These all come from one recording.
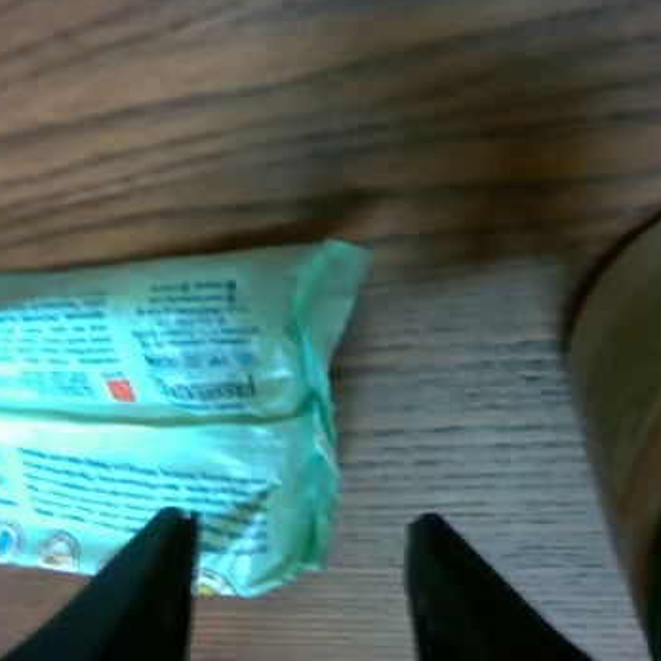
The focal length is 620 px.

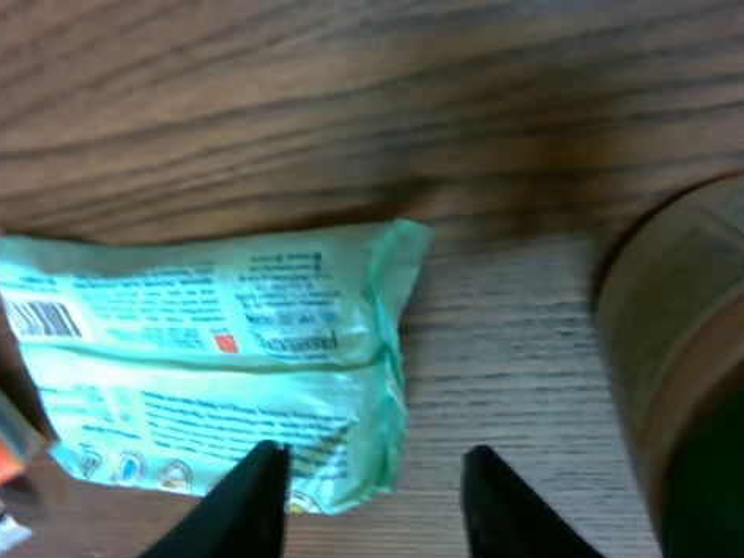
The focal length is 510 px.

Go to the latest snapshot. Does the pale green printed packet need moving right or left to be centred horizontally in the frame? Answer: right
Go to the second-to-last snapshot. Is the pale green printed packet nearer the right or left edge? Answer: left
